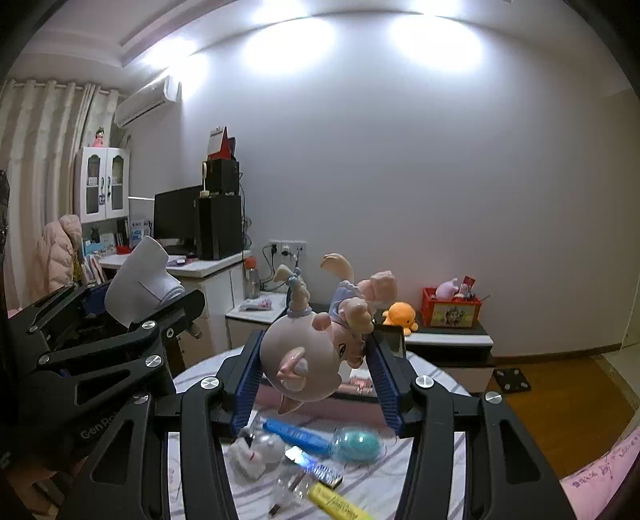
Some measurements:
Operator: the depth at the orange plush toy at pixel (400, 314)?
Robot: 115.1 centimeters
